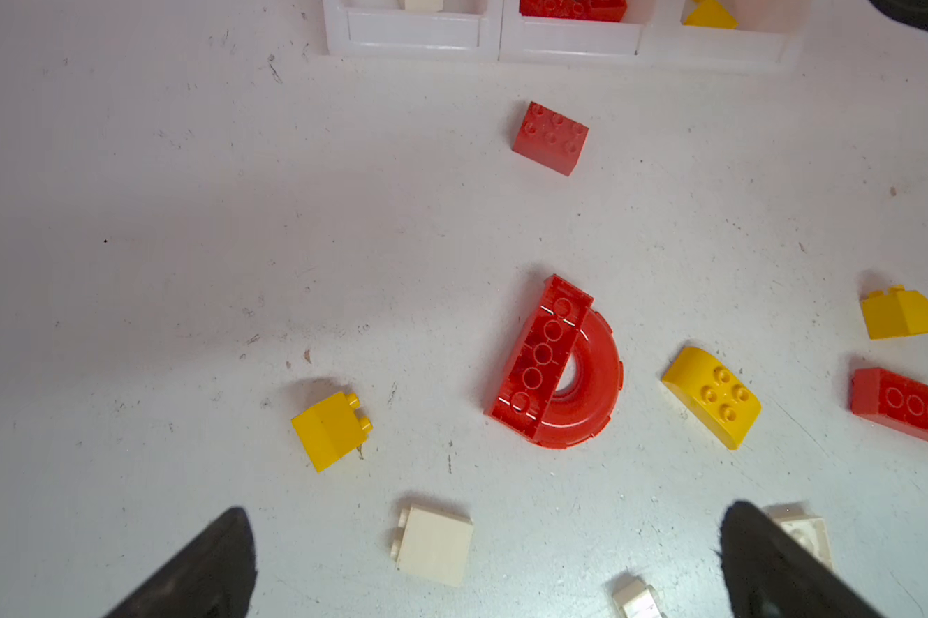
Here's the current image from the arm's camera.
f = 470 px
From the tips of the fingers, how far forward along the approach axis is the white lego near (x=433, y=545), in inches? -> Roughly 4.3 in.
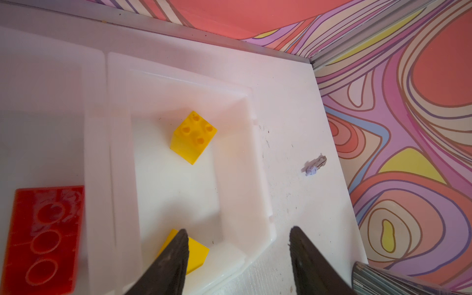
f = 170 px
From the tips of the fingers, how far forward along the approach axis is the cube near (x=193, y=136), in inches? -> Roughly 3.5 in.
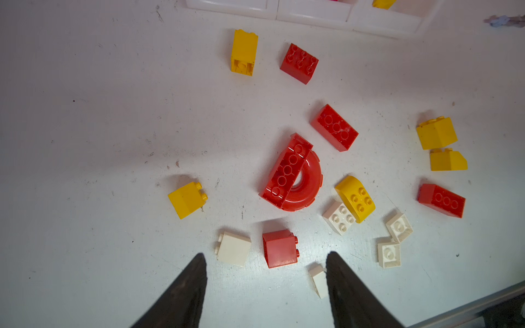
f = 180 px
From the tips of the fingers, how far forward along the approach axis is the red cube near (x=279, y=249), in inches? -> Roughly 3.9 in.
